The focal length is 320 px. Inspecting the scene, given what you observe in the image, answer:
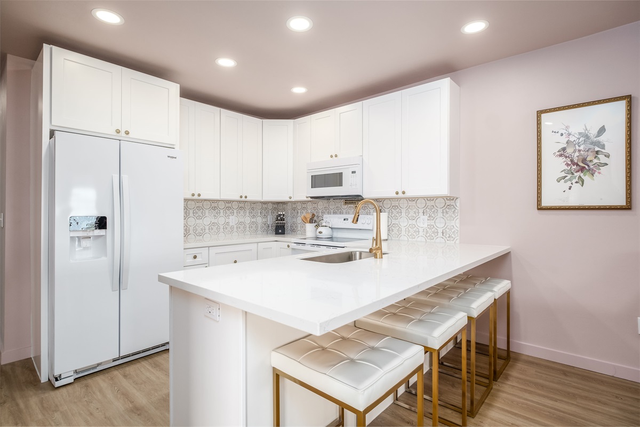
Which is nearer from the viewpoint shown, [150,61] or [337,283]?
[337,283]

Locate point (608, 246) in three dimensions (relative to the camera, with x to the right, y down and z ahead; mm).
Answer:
(2025, 234, 2264)

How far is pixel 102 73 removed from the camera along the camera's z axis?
245 centimetres

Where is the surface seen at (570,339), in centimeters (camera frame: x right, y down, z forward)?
(189, 94, 242)

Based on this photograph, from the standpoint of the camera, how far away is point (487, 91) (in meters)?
2.79

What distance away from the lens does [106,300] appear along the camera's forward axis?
2.36 m

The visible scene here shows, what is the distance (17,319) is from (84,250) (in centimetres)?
105

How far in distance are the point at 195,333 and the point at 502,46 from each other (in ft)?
9.42

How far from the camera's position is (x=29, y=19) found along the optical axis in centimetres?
206

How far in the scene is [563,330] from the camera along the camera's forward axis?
245 centimetres

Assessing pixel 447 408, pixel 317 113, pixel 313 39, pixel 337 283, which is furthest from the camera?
pixel 317 113

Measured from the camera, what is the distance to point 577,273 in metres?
2.38

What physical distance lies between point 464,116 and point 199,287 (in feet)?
8.88

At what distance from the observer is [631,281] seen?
219 centimetres

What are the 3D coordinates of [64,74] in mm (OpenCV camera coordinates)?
(-1798, -979, 2270)

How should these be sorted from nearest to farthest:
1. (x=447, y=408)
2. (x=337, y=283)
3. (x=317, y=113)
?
(x=337, y=283), (x=447, y=408), (x=317, y=113)

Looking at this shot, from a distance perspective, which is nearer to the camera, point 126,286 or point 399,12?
point 399,12

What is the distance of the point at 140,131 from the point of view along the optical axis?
8.66 feet

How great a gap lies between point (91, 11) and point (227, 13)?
32.6 inches

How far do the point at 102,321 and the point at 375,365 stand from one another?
2155 millimetres

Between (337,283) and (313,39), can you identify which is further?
(313,39)

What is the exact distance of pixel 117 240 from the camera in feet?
7.77

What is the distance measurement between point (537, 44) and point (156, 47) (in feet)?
9.47
